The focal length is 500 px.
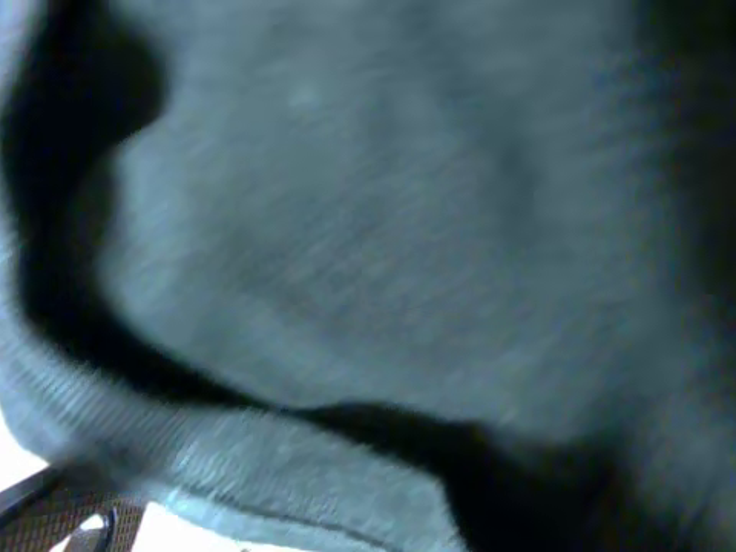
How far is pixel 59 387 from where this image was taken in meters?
0.077

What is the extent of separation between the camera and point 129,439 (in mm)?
76

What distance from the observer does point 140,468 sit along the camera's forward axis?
0.076 metres

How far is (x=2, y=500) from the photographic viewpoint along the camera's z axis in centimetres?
6.6

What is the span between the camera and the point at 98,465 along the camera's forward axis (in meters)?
0.078
